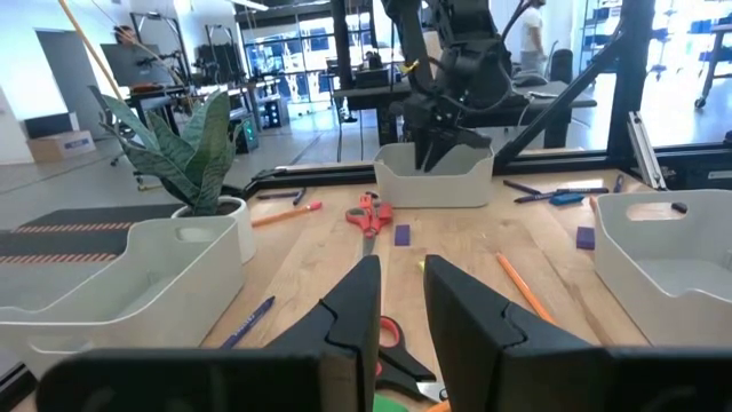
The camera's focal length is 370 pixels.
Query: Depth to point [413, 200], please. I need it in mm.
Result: 594 millimetres
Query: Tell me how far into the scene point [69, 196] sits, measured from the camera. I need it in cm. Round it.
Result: 390 centimetres
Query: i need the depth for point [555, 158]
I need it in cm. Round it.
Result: 75 centimetres
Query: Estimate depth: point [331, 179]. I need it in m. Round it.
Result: 0.77 metres
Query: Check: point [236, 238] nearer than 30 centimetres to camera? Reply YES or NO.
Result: NO
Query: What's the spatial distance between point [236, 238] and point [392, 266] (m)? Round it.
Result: 0.19 metres
